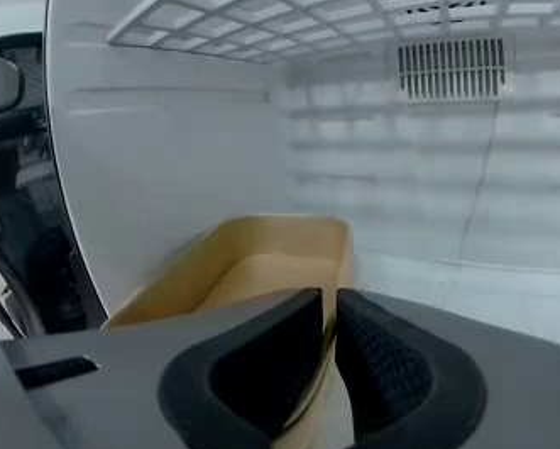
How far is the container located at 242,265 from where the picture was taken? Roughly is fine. 21cm
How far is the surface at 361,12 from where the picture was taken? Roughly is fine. 10cm
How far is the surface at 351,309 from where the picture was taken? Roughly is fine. 10cm
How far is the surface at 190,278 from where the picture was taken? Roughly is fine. 18cm
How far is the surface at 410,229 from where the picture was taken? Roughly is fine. 22cm
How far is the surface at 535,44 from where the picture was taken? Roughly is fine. 10cm
